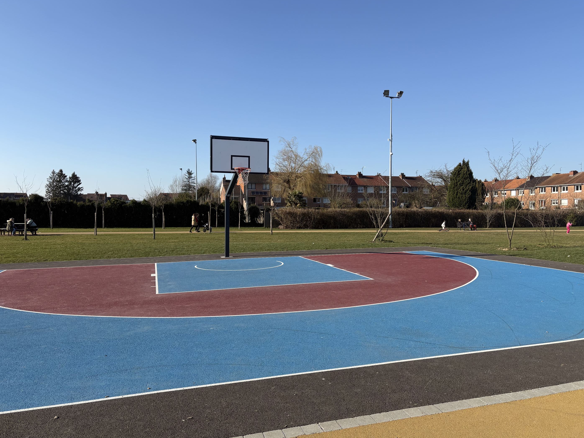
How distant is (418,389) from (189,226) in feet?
142

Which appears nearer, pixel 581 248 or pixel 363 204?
pixel 581 248

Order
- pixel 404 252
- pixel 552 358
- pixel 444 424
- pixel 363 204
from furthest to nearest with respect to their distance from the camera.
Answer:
pixel 363 204
pixel 404 252
pixel 552 358
pixel 444 424

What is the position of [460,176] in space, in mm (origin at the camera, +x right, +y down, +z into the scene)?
(26293, -6689, 64491)

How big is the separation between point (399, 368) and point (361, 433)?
1676 millimetres

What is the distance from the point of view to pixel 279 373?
16.0 feet

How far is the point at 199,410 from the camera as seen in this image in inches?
155

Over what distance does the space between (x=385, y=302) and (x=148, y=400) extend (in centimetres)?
570

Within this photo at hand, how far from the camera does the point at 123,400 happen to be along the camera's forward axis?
417 centimetres

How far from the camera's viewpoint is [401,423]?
3.68 meters

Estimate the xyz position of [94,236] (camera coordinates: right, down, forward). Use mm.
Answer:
(-13508, 1176, 28496)

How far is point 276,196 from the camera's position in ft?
181

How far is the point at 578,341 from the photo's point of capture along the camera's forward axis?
6106mm

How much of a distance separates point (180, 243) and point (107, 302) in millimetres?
14371

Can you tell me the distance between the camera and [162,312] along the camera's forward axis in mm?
7799

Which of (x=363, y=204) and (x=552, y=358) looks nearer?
(x=552, y=358)

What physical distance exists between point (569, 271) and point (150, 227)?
38930mm

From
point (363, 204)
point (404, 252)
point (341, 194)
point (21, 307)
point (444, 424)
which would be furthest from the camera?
point (341, 194)

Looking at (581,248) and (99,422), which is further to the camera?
(581,248)

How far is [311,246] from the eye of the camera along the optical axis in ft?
70.4

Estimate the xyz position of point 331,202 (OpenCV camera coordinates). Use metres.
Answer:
(5.48, -2.35, 57.52)

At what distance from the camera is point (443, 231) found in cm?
3895

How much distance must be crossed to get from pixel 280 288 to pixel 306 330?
3.66 metres
